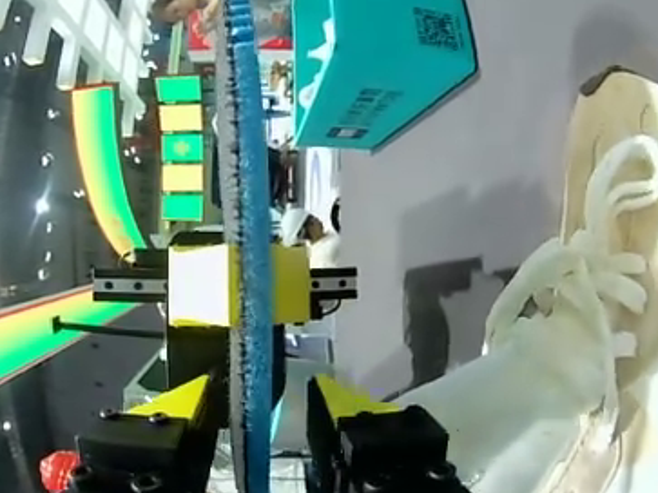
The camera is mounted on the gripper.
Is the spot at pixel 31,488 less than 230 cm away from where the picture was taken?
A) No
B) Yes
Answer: A) No
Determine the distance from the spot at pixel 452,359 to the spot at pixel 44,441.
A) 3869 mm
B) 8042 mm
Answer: B) 8042 mm
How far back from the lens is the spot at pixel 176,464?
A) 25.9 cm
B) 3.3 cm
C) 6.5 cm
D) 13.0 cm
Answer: C) 6.5 cm
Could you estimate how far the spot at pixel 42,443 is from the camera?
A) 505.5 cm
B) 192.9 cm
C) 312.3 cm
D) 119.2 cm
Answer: A) 505.5 cm
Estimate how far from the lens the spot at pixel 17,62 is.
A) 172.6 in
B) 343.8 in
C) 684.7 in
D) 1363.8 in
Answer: A) 172.6 in
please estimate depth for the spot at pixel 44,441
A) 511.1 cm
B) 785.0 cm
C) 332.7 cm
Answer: A) 511.1 cm
